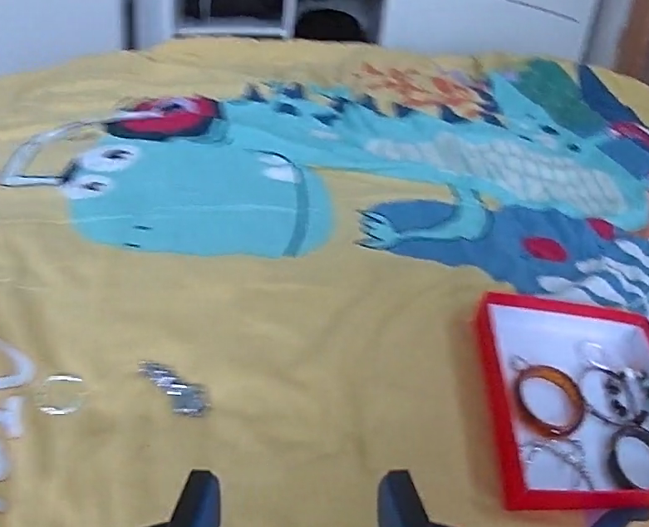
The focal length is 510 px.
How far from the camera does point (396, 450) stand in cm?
36.3

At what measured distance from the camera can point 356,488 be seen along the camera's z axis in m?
0.34

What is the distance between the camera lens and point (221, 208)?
0.59m

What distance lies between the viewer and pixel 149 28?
1812mm

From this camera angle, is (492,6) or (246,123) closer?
(246,123)

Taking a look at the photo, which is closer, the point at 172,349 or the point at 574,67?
the point at 172,349

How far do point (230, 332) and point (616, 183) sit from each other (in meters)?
0.71

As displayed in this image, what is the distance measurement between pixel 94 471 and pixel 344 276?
297mm

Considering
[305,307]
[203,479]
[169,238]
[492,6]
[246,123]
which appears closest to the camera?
[203,479]

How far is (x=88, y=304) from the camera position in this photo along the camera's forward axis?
444mm

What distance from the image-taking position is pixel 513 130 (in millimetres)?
902

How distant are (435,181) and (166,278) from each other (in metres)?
0.39

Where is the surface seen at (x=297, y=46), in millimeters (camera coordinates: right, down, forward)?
(-59, -523, 1144)

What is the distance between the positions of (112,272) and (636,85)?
3.716ft

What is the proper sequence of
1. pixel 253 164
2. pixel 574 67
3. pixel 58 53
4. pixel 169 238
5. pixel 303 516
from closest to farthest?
pixel 303 516 → pixel 169 238 → pixel 253 164 → pixel 574 67 → pixel 58 53

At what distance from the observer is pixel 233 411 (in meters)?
0.38

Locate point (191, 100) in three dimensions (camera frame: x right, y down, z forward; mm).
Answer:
(-220, -282, 820)

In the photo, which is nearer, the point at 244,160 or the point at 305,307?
the point at 305,307

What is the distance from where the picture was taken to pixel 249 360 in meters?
0.41

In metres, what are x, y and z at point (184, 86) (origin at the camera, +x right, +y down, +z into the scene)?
(-0.257, -0.342, 0.902)

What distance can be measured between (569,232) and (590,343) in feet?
0.68

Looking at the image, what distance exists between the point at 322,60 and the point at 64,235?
76.8 centimetres

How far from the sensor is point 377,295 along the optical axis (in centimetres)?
48.9
